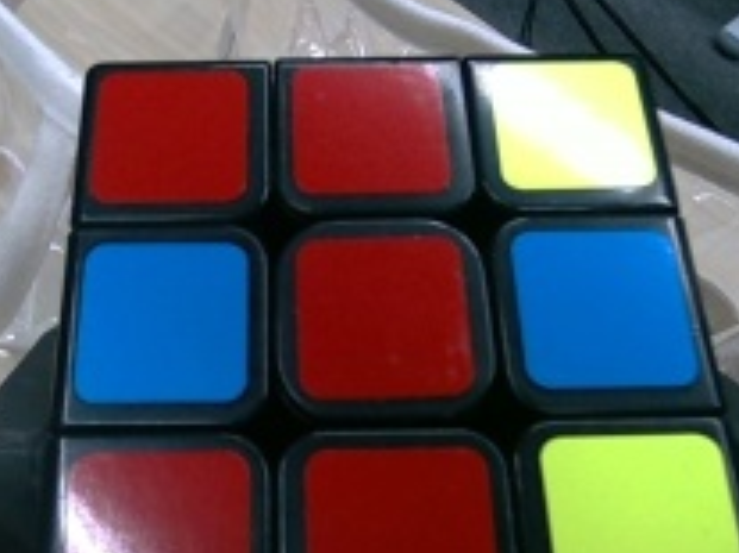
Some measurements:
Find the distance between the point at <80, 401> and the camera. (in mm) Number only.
58
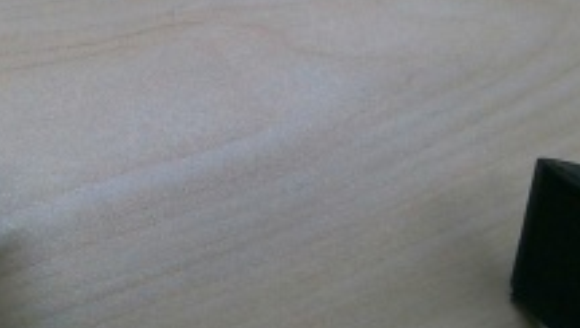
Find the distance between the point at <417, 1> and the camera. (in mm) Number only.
132
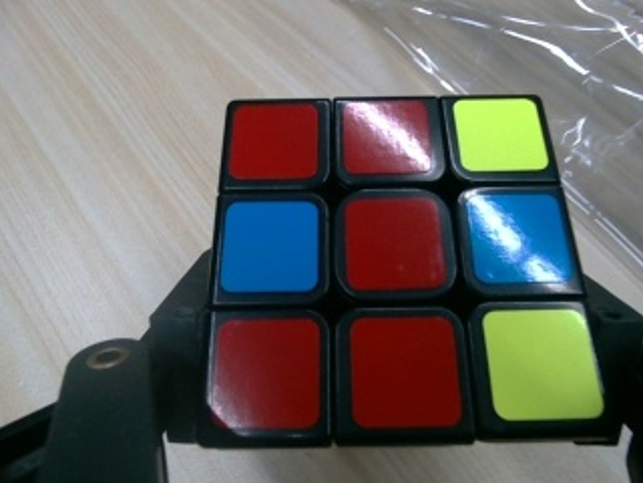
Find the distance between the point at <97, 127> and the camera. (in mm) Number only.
181
